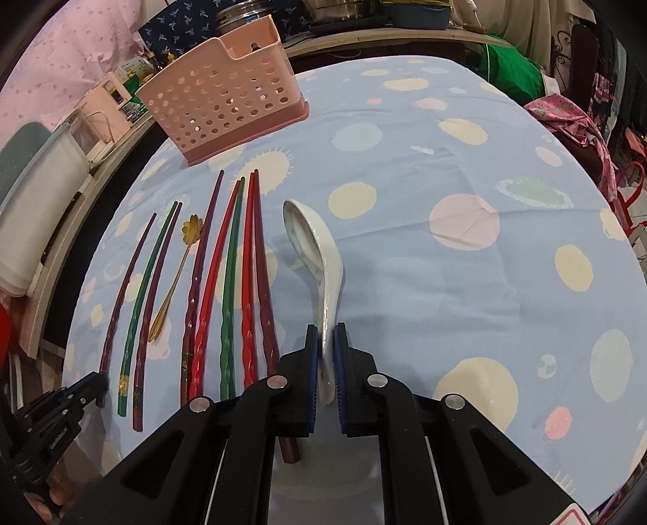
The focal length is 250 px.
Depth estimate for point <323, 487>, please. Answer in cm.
9.0 cm.
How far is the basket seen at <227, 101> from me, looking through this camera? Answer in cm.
22.4 cm.
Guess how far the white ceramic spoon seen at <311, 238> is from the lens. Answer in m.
0.141 m.
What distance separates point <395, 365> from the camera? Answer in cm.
11.3 cm.
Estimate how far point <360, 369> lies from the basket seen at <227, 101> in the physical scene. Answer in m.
0.298 m.
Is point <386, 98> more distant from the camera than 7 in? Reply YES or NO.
YES.
